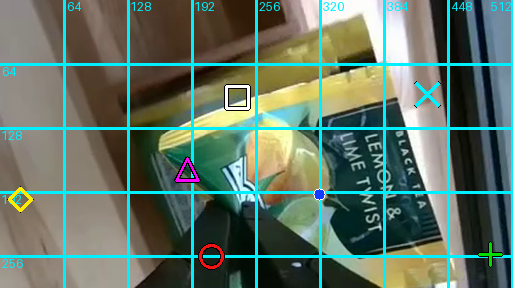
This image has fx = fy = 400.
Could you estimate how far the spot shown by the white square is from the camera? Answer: About 12.2 centimetres.
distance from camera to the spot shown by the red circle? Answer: About 7.2 centimetres.
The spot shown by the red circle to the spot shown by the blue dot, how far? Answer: About 4.9 centimetres.
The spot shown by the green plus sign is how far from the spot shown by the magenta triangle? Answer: About 23.2 centimetres.
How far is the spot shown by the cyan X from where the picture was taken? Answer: About 24.3 centimetres.
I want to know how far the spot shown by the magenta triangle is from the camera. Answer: About 10.4 centimetres.
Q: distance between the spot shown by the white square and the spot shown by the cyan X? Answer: About 16.0 centimetres.
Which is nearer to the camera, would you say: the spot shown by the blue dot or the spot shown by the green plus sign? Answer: The spot shown by the blue dot.
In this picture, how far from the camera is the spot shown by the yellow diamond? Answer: About 13.8 centimetres.
